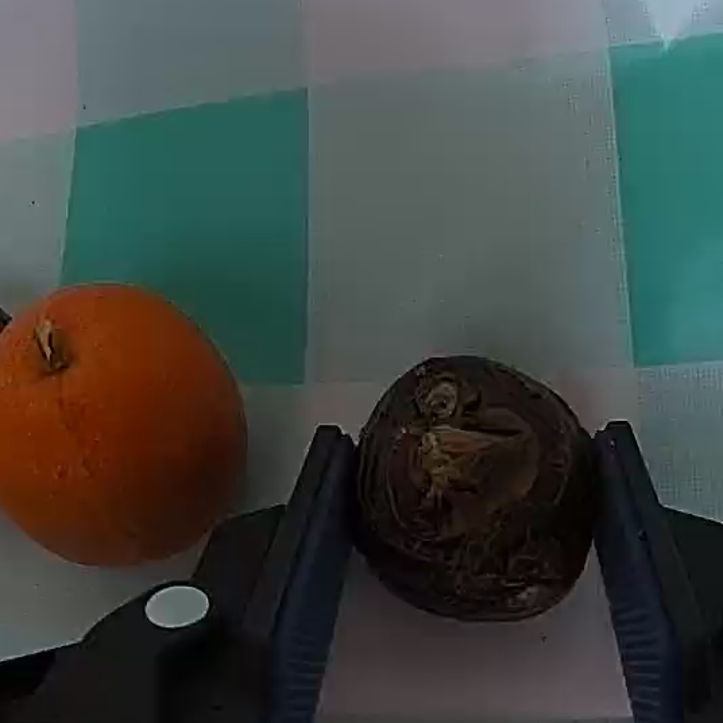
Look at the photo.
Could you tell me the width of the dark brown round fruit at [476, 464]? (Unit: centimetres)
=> 3.2 centimetres
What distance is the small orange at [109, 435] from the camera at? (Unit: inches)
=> 4.0 inches
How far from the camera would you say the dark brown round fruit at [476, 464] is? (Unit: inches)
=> 4.2 inches
